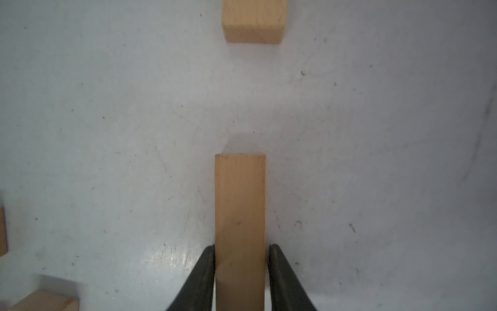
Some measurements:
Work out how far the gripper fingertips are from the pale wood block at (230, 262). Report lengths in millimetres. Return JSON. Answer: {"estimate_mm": 14}
